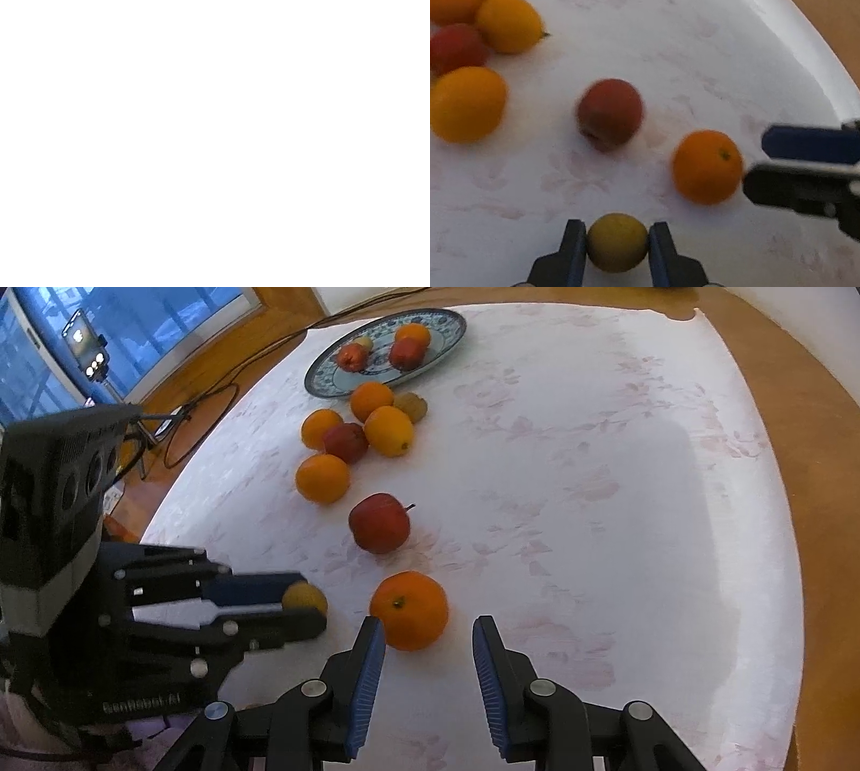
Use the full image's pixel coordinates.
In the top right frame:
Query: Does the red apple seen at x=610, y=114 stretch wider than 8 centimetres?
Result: no
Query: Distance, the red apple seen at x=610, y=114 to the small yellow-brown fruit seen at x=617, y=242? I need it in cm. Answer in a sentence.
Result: I'd say 5.4 centimetres.
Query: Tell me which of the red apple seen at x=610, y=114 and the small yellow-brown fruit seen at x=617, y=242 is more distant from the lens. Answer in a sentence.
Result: The red apple is the farther one.
